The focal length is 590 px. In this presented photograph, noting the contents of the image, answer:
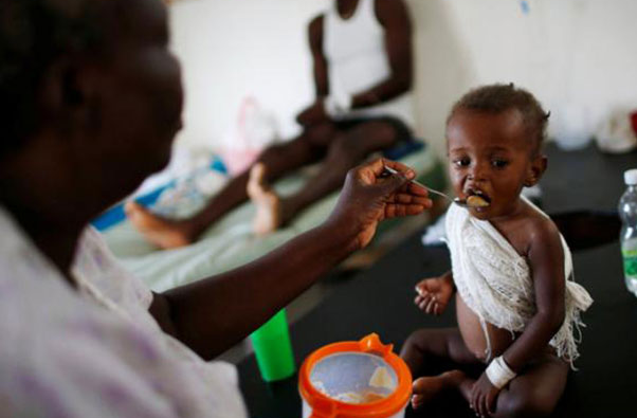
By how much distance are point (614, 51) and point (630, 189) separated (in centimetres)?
128

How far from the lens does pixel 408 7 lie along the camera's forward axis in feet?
8.64

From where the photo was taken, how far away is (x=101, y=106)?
52 centimetres

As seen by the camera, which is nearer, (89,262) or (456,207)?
(89,262)

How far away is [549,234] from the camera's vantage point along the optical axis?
88 cm

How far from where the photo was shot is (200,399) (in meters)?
0.53

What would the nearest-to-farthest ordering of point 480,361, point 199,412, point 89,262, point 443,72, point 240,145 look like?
point 199,412 < point 89,262 < point 480,361 < point 443,72 < point 240,145

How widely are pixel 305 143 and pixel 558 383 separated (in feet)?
6.45

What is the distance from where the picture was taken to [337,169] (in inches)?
91.7

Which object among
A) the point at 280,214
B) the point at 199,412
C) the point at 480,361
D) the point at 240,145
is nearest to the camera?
the point at 199,412

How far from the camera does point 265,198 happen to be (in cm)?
211

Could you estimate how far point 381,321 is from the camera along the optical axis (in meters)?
1.23

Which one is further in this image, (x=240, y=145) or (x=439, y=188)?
(x=240, y=145)

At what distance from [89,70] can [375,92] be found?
7.16 ft

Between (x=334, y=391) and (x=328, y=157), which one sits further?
(x=328, y=157)

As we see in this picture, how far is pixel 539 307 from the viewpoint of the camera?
2.87ft

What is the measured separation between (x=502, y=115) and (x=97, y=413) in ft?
2.26

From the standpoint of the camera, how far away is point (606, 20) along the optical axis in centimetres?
222

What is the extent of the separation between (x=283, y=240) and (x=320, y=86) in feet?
3.81

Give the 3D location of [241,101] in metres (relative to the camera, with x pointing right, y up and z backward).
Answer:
(-0.44, 0.62, -3.36)

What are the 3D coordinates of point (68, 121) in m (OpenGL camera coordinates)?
(-0.21, 0.07, -0.50)

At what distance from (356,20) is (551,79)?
0.90 m

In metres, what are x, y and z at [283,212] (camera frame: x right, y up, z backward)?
(-0.13, -0.01, -2.16)
